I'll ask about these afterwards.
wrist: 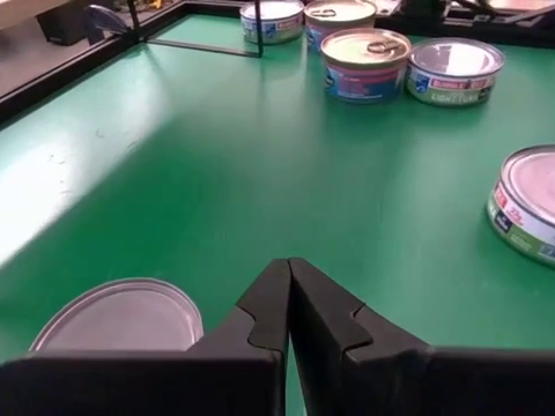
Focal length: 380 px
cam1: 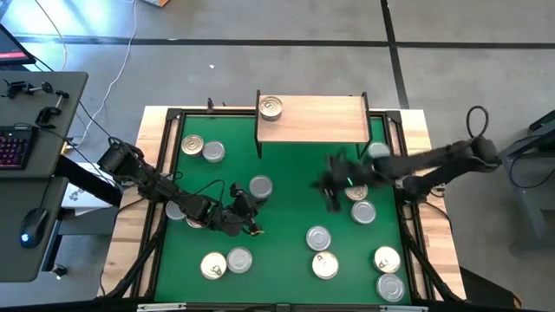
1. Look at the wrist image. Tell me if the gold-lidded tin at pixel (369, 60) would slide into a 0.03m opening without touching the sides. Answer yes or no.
no
